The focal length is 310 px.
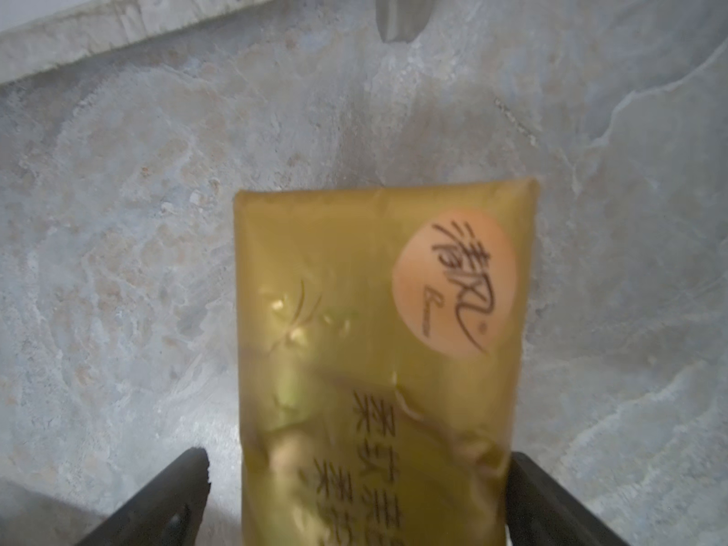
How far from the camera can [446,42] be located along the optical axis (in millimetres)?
148

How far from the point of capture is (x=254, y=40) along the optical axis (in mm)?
154

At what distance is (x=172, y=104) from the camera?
0.518 feet

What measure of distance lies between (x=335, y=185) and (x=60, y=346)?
17.7 centimetres

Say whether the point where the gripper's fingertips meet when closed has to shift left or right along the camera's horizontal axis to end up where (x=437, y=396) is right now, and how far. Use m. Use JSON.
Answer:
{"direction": "right", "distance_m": 0.020}

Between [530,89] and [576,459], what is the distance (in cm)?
16.3

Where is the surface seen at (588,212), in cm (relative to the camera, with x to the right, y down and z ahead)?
(10.2, -2.5, 14.5)

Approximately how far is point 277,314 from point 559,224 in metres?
0.135

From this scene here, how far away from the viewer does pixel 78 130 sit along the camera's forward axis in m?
0.162

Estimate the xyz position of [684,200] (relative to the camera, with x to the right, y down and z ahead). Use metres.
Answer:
(0.141, -0.030, 0.142)

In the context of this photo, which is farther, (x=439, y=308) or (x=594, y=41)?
(x=594, y=41)

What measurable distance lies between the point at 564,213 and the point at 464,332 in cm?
10.8

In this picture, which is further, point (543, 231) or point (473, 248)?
point (543, 231)

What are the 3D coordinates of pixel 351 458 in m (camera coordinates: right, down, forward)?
(-0.003, 0.043, 0.074)

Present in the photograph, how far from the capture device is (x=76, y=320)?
165 mm

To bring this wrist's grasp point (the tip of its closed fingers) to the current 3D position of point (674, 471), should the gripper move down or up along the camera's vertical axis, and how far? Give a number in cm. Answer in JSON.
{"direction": "down", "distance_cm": 3.1}

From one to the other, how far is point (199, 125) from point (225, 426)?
0.485 ft

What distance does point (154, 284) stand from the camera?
16.1cm

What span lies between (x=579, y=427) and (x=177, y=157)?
23.6cm

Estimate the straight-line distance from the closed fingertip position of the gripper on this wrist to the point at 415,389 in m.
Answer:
0.038

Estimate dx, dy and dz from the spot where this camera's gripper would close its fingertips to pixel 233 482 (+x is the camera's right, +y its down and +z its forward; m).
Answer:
(-0.068, 0.052, 0.067)

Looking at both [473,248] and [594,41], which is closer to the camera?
[473,248]

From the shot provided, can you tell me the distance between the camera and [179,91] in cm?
15.7

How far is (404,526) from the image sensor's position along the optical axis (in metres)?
0.073

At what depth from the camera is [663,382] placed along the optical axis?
144mm
